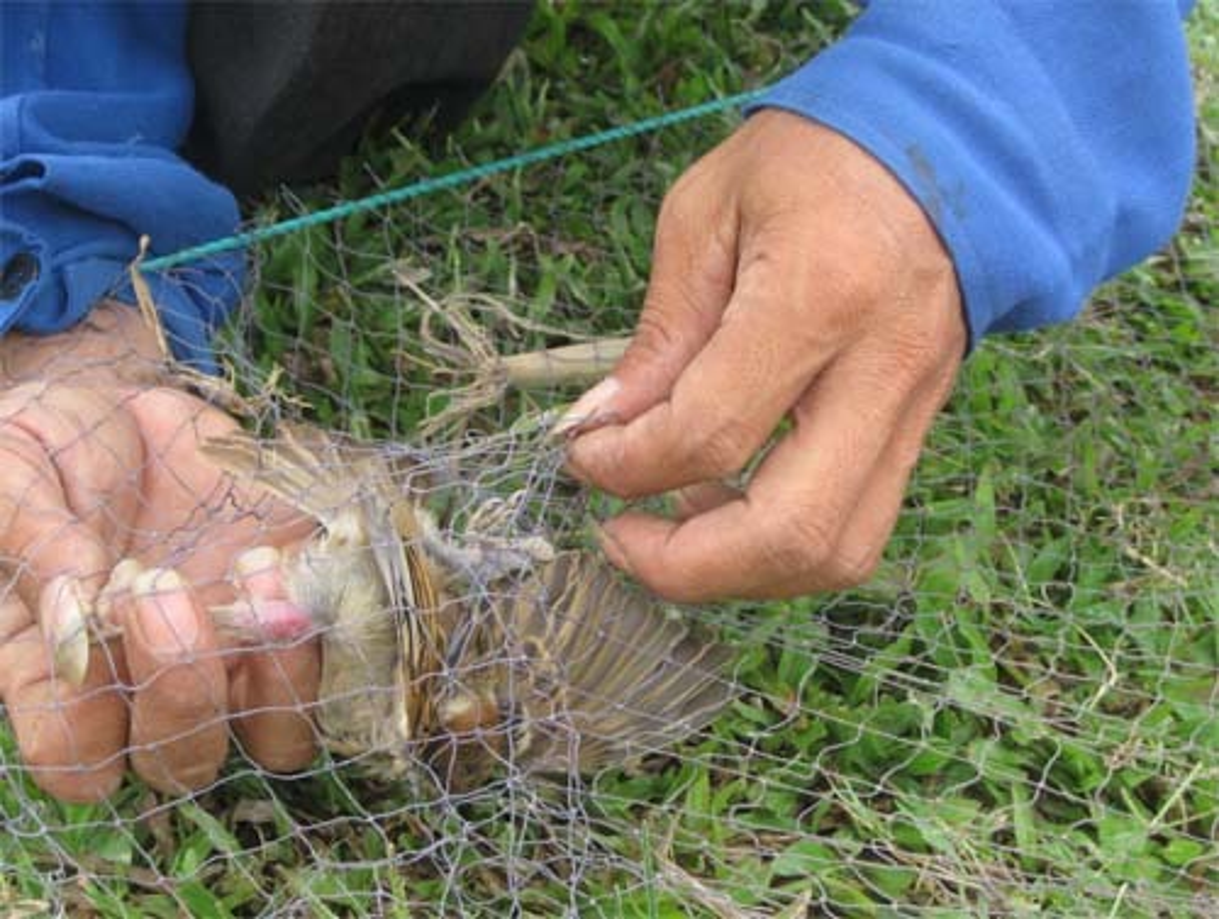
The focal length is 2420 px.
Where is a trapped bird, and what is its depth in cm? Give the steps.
Location: (471, 630)
Opposite edges: (203, 449), (676, 742)
Apparent span = √((676 − 203)² + (742 − 449)²) = 556 px
Actual span ≈ 11.0 cm
Depth = focal length × actual span ÷ apparent span = 2420 × 11.0 ÷ 556 = 47.9 cm
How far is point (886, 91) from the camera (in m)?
0.474
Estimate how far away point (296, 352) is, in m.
0.612
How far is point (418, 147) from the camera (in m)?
0.667
